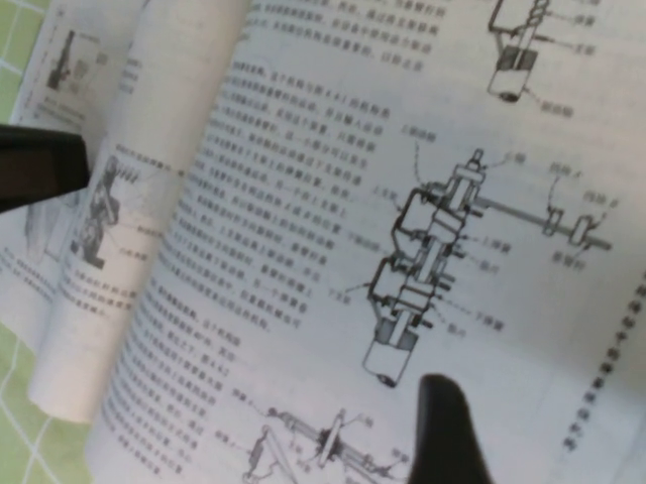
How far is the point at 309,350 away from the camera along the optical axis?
17.2 cm

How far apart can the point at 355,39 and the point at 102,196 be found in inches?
4.40

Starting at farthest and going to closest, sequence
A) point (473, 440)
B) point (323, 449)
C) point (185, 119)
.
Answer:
point (185, 119), point (323, 449), point (473, 440)

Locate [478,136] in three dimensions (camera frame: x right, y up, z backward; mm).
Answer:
(40, 30, -155)

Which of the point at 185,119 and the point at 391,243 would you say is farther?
the point at 185,119

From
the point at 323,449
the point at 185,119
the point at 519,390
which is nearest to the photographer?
the point at 519,390

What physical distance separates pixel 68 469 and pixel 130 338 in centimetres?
9.8

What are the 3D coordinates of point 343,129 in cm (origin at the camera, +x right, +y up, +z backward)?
(0.6, 3.6, -17.4)

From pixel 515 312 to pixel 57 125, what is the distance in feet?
0.778

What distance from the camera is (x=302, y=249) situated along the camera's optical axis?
17.7 cm

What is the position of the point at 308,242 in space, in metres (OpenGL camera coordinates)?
(-0.004, 0.004, -0.176)

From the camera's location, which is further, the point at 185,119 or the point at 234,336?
the point at 185,119

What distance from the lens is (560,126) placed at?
0.479ft

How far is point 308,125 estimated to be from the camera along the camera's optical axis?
18.1 centimetres

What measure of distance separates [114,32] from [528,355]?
218mm

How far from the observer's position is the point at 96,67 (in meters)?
0.272

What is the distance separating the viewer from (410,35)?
0.551ft

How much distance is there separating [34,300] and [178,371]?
116 mm

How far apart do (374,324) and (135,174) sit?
0.361 feet

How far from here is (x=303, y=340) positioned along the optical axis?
173 mm

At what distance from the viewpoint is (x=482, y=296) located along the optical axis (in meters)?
0.149

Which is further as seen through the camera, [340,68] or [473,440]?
[340,68]

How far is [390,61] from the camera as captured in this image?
0.170 metres
